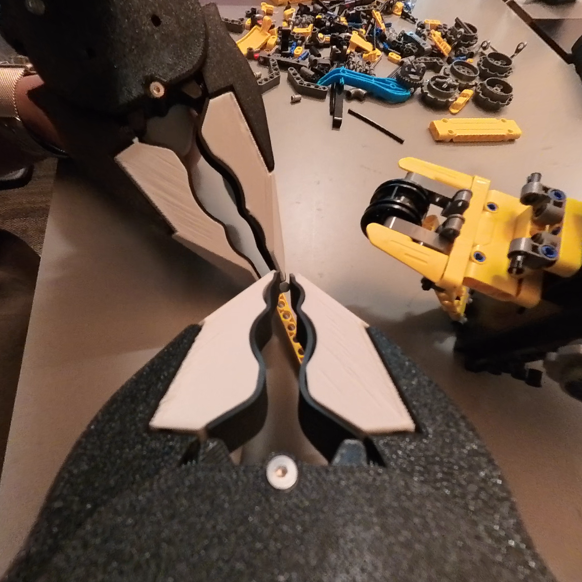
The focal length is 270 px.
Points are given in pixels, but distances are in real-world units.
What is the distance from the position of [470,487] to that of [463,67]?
41.8 cm

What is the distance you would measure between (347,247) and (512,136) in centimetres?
22.5

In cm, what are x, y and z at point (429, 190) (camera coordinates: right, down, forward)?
(7.0, -5.1, 14.0)

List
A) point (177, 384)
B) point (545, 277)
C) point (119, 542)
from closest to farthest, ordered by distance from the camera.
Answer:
point (119, 542) < point (177, 384) < point (545, 277)

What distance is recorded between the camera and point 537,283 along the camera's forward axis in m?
0.119

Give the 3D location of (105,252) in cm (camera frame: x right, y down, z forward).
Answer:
(-13.0, -2.7, 18.8)

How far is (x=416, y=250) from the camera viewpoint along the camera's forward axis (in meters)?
0.125

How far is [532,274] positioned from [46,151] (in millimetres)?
309

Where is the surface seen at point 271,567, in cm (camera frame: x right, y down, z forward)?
(-0.3, 4.2, 3.9)

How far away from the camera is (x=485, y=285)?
0.394ft

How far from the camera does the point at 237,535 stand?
42mm

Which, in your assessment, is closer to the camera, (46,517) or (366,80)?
(46,517)

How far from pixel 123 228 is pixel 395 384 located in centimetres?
20.9

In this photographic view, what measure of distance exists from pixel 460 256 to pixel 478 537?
0.109 meters

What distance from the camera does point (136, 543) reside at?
41mm

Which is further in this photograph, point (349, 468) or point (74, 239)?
point (74, 239)

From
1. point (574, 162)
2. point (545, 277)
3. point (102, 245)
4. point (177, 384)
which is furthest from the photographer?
point (574, 162)

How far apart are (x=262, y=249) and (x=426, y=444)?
0.127m

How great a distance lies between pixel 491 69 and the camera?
0.326 m

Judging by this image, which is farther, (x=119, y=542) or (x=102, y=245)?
(x=102, y=245)

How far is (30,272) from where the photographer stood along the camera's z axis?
0.795ft

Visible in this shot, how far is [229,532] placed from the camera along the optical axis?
1.68 inches

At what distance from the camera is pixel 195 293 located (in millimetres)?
181
